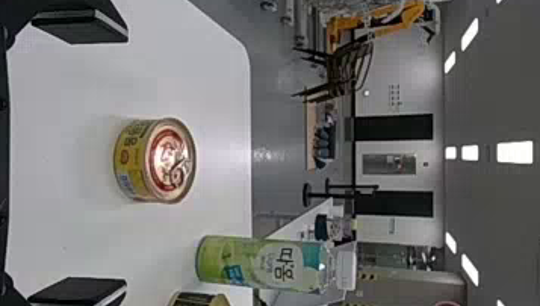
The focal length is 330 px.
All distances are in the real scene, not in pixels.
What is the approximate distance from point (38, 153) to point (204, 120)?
21.2 cm

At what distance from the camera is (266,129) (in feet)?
10.46

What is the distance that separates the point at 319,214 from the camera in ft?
5.13

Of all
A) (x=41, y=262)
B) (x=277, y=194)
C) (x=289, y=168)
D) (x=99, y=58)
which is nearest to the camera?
(x=41, y=262)

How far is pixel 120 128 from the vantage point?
11.00 inches

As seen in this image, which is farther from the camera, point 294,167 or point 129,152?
point 294,167

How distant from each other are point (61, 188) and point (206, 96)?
0.22 metres

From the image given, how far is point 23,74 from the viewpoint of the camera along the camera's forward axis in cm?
20.6

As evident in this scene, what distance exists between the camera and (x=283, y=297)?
38.26 inches

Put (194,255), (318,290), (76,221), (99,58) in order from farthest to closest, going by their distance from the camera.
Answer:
(194,255), (318,290), (99,58), (76,221)

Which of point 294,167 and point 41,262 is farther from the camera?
point 294,167

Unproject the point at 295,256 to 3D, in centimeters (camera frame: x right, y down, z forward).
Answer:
(2.8, 11.0, 34.4)

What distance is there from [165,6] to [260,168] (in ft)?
8.91

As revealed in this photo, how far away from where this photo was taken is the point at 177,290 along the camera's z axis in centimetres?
34.9

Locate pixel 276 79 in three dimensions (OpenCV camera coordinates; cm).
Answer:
(6.8, -76.5, 343.8)

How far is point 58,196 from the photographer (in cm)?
22.5

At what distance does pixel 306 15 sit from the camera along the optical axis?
400.5 centimetres

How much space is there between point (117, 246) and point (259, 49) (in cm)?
293.6

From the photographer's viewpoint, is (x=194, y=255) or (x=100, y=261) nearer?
(x=100, y=261)

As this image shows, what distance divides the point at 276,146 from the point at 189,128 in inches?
119.63

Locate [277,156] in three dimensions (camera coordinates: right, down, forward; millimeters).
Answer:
(84, 41, 3437)

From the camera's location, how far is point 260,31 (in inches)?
119.63

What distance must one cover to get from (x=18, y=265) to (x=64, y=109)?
10.3 cm
